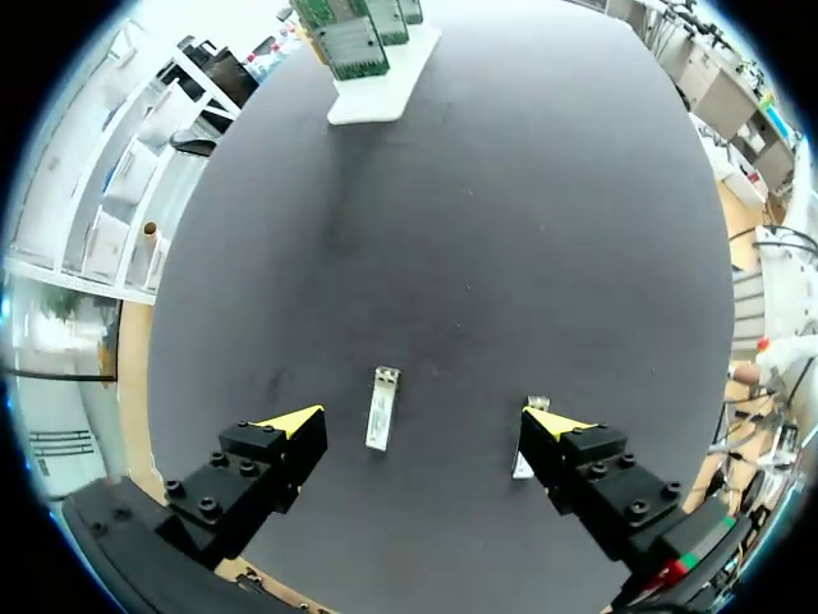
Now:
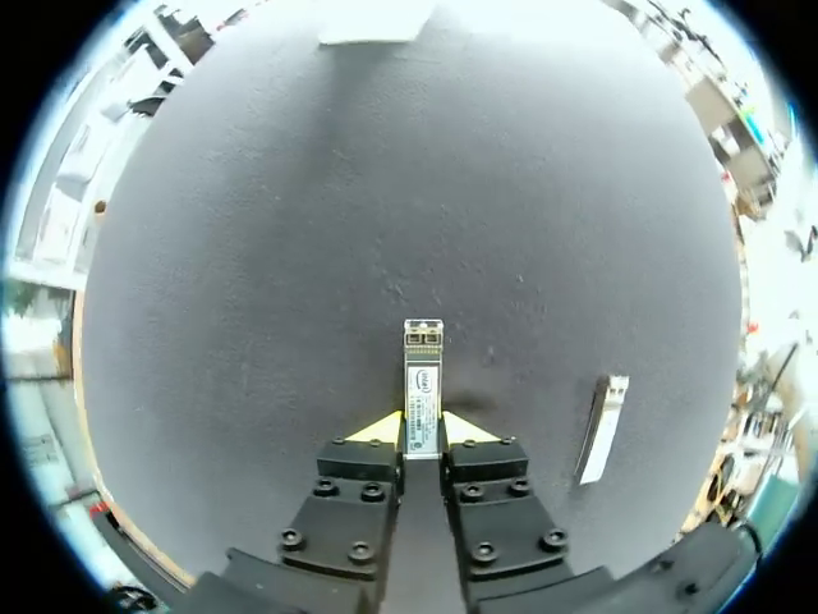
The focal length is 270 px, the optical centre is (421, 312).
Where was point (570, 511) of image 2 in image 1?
[509, 503]
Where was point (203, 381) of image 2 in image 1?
[260, 384]
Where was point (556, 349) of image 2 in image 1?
[488, 377]
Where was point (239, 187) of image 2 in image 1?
[281, 256]
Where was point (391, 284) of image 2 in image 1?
[377, 330]
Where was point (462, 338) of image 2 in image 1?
[419, 366]
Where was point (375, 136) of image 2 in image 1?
[368, 221]
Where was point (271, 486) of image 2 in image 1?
hidden
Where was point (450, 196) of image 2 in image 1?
[416, 269]
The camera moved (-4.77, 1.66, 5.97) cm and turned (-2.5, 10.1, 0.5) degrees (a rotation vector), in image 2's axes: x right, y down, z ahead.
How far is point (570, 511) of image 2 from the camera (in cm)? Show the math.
In image 1: (509, 503)
Lens distortion: too large to triangulate
Depth by eye ≈ 10.3 cm
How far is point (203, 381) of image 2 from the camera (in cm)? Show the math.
In image 1: (260, 384)
Lens distortion: too large to triangulate
Depth by eye ≈ 10.4 cm
